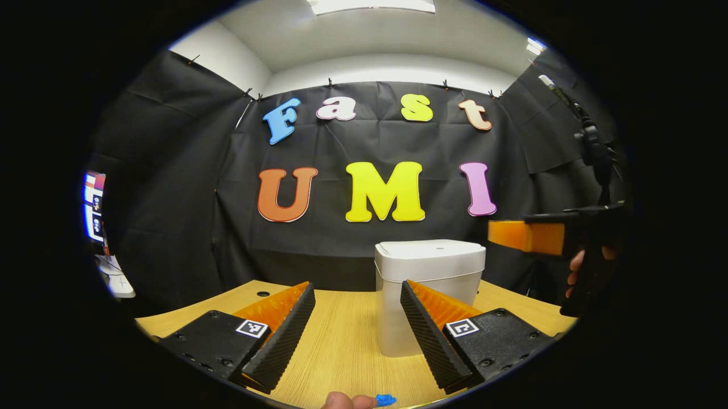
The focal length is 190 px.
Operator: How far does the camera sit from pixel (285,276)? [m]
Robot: roughly 0.699 meters
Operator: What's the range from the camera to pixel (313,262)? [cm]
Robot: roughly 70.3 centimeters
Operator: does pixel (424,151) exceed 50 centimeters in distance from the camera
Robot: yes
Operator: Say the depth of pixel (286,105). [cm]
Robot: roughly 83.9 centimeters
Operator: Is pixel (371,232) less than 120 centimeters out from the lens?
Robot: yes
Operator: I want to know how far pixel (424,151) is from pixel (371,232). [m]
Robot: roughly 0.495 meters
